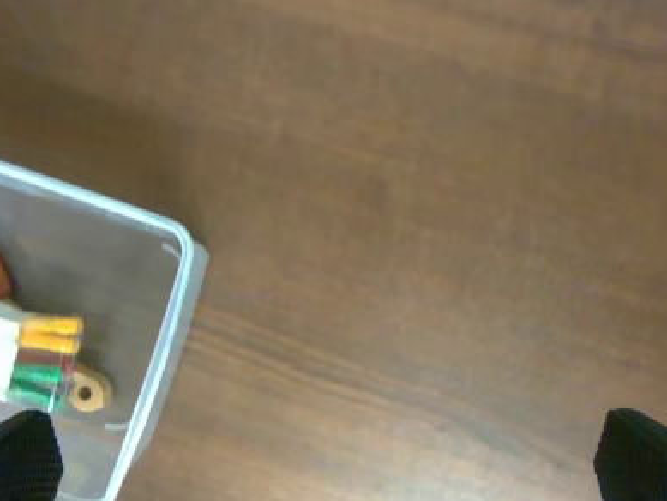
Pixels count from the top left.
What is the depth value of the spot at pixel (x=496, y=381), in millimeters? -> Approximately 423 millimeters.
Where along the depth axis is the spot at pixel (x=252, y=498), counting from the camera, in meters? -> Approximately 0.419 meters.
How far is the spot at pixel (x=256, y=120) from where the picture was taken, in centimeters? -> Approximately 43.0 centimeters.
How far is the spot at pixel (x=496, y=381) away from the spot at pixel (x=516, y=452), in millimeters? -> Approximately 54 millimeters.
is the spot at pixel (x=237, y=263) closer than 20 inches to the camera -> Yep.
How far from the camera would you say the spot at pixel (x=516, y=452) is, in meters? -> Approximately 0.421 meters.
